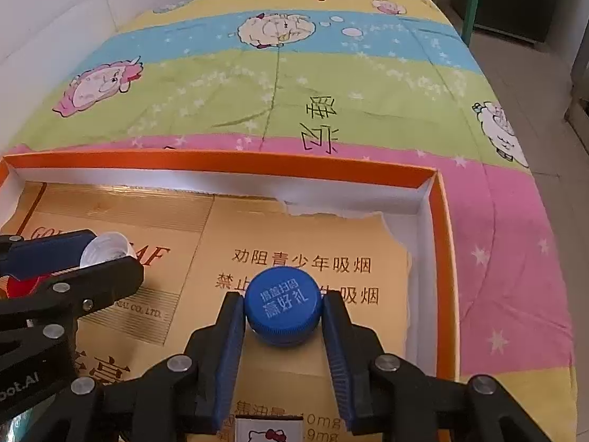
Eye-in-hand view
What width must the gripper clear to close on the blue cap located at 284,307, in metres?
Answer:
0.028m
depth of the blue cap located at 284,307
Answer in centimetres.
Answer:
11.6cm
